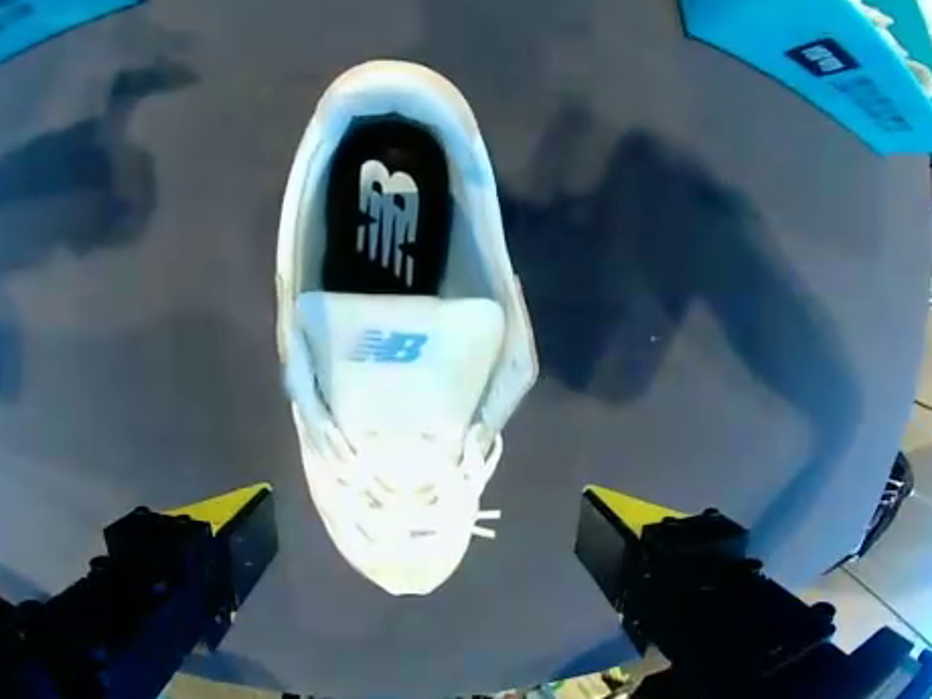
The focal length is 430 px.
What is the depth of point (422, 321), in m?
0.14
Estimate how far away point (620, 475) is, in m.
0.29
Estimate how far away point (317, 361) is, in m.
0.15
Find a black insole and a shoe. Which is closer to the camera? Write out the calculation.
Black insole: at (387, 175), depth: about 18.9 cm
Shoe: at (406, 337), depth: about 14.0 cm
Compare the depths: 14.0 < 18.9
Closer to the camera: shoe
